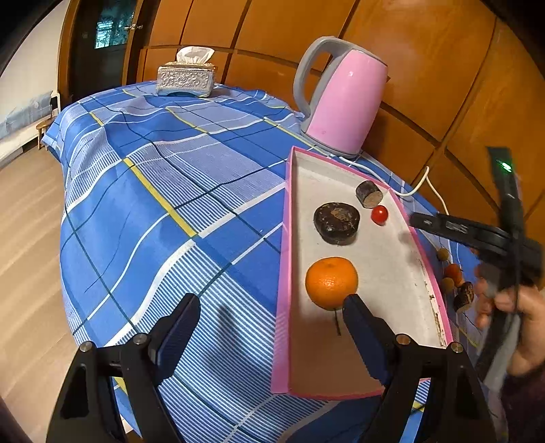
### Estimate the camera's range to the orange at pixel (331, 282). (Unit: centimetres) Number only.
14.0

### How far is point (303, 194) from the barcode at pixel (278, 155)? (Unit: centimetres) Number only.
Barcode not visible.

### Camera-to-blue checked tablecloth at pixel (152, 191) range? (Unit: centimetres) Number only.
18.8

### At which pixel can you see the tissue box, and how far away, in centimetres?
(186, 80), 43.0 cm

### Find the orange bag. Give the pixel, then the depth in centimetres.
Not in view.

